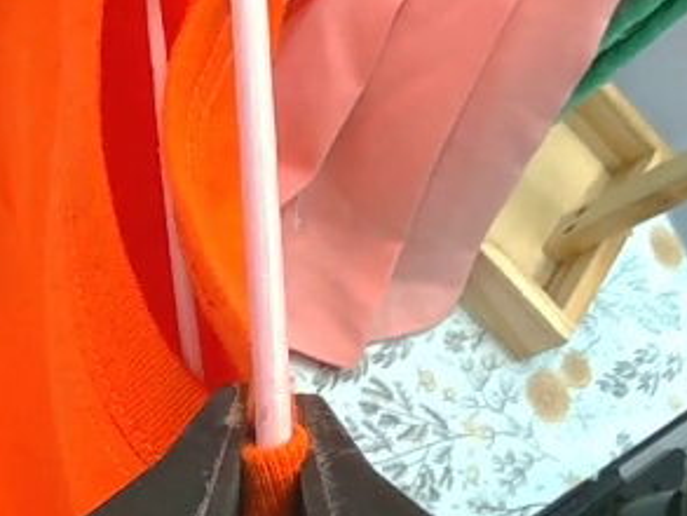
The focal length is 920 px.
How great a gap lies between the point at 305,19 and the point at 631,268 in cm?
39.9

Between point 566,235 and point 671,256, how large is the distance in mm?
156

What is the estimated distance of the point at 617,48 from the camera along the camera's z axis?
0.479 m

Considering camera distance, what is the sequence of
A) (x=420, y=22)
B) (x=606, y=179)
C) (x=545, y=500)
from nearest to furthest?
1. (x=420, y=22)
2. (x=545, y=500)
3. (x=606, y=179)

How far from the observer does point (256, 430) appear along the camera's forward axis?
0.124 m

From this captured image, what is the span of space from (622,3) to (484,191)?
12.4cm

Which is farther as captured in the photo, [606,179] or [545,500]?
[606,179]

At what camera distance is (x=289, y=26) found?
516 millimetres

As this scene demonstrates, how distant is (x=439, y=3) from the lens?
457 mm

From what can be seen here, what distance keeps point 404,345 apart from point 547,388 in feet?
0.413

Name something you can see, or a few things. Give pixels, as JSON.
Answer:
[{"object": "t-shirt", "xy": [19, 200]}]

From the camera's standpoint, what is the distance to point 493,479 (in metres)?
0.619

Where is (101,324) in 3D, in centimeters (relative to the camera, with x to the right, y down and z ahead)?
(-4.9, 1.3, 18.2)

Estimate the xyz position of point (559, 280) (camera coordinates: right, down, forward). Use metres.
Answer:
(0.158, 0.017, 0.690)

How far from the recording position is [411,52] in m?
0.475

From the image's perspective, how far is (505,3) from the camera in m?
0.437

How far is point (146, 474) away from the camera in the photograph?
4.00 inches
